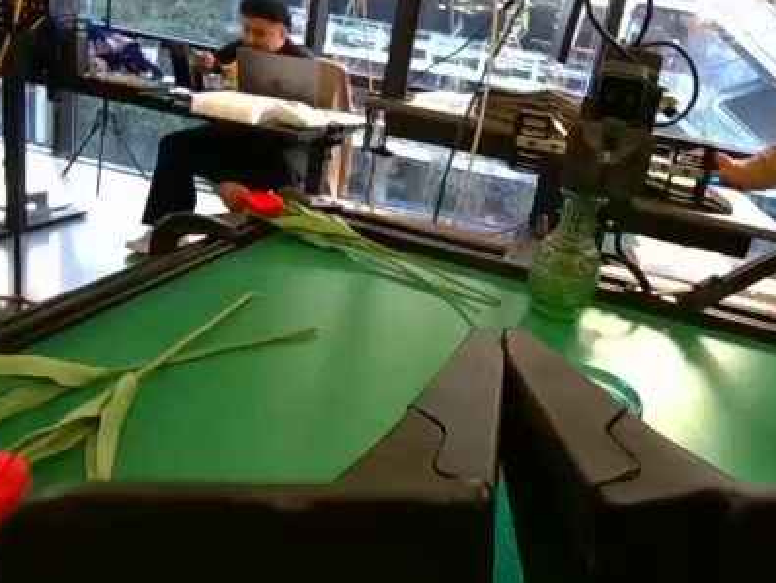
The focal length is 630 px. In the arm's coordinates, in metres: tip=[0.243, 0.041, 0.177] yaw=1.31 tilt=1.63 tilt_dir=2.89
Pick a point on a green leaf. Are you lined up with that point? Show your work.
Green leaf: at (73, 375)
Where the gripper would land if it went straight down: below the picture
Error right in the picture ~ -0.211 m
Error up in the picture ~ 0.249 m
Picture right, in the arm's axes = (cos(yaw), sin(yaw)) = (cos(1.31), sin(1.31)) = (0.258, 0.966)
Picture up, in the arm's axes = (-sin(yaw), cos(yaw)) = (-0.966, 0.258)
Move = error right * picture right + error up * picture up = -0.211 * (0.258, 0.966) + 0.249 * (-0.966, 0.258) = (-0.295, -0.140) m
Target = tip + move = (0.243, 0.041) + (-0.295, -0.140) = (-0.052, -0.099) m
Length of the move = sqrt((-0.295)**2 + (-0.140)**2) = 0.327 m
Lined up (within 0.02 m)? 0.327 >= 0.02, so no
